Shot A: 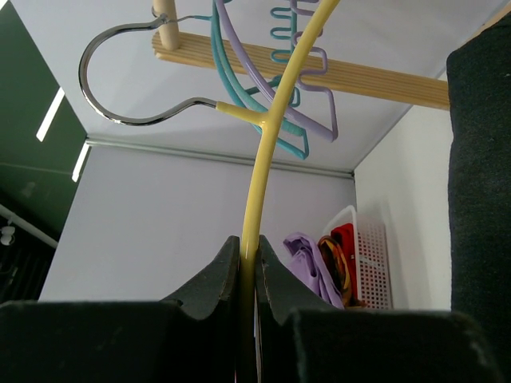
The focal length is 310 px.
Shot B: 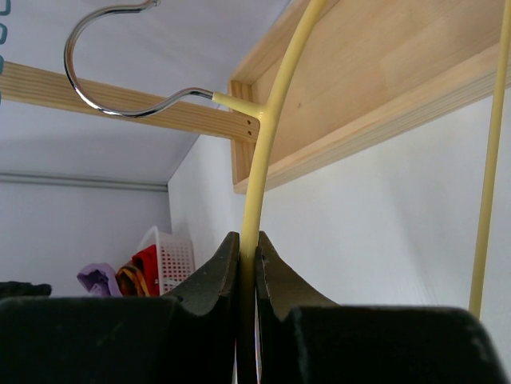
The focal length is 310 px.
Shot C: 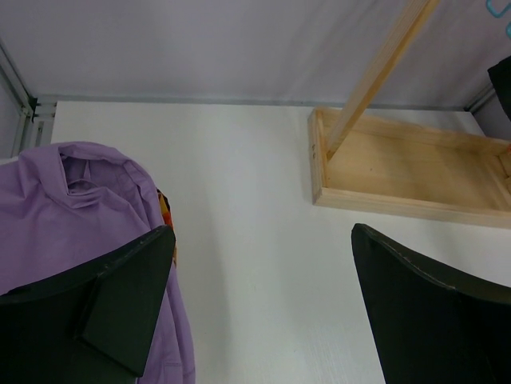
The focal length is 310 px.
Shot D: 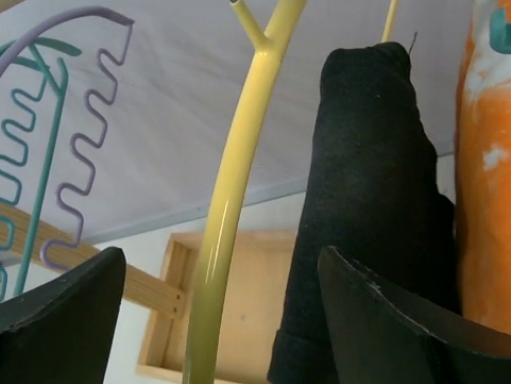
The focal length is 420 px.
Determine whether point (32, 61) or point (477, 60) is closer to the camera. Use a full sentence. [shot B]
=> Looking at point (32, 61) and point (477, 60), what sits nearer the lens is point (477, 60).
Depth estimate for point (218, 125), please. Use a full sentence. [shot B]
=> The distance between the lens and point (218, 125) is 0.542 meters.
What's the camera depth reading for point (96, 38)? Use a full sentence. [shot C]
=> Point (96, 38) lies at roughly 0.565 meters from the camera.
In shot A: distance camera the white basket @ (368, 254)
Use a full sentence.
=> The white basket @ (368, 254) is at a depth of 0.782 meters.
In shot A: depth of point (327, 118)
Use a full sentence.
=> From the lens, point (327, 118) is about 0.906 meters away.
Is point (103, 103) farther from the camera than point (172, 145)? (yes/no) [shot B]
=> no
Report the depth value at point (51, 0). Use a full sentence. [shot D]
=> Point (51, 0) is at a depth of 0.426 meters.
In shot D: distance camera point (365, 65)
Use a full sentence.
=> The picture puts point (365, 65) at a depth of 0.248 meters.
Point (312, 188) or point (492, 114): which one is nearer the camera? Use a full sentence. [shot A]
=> Of point (492, 114) and point (312, 188), the one nearer the lens is point (492, 114).
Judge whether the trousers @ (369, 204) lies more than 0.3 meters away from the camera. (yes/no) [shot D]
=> no
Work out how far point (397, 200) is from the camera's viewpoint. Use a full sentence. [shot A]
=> Seen from the camera, point (397, 200) lies at a depth of 0.806 meters.
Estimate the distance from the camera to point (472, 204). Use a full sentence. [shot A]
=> The estimated depth of point (472, 204) from the camera is 0.140 meters.
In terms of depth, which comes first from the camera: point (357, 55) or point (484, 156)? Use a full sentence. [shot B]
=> Of point (357, 55) and point (484, 156), nearest the camera position is point (484, 156).
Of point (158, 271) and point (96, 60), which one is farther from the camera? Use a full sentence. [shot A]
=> Between point (158, 271) and point (96, 60), the one that lies farther from the camera is point (158, 271).
